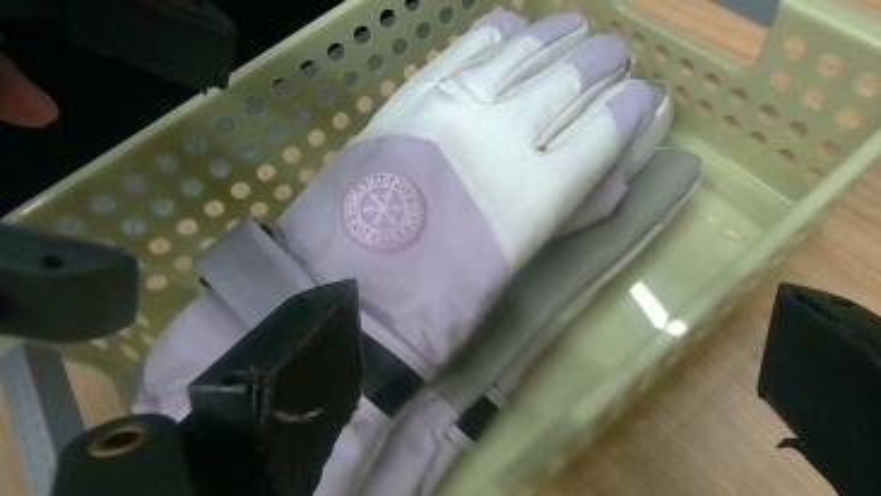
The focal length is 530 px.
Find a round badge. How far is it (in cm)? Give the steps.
Location: (383, 201)
Edge pixels: (343, 210), (422, 210)
Span in pixels = 422 − 343 = 79 px
Physical span ≈ 2.8 cm
Distance from the camera = focal length × physical span ÷ span in pixels = 530 × 2.8 ÷ 79 = 18.8 cm
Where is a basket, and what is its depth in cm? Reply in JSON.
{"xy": [788, 121], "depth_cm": 21.6}
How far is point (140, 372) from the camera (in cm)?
20.1
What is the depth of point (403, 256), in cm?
18.4
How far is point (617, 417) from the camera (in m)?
0.210
